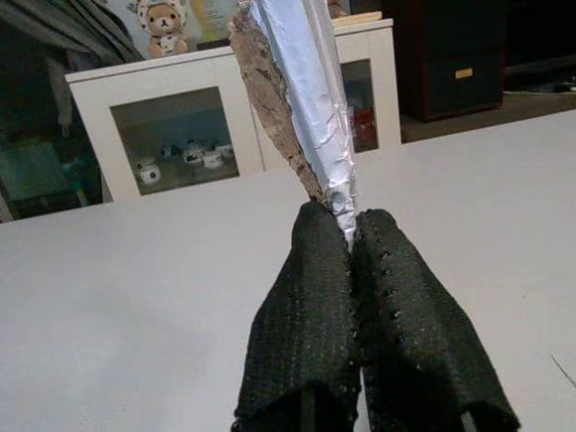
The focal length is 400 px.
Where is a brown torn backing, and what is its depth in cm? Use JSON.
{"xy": [265, 84], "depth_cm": 10.0}
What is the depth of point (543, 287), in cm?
29.9
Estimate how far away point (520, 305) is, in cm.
28.8
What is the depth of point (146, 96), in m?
0.874
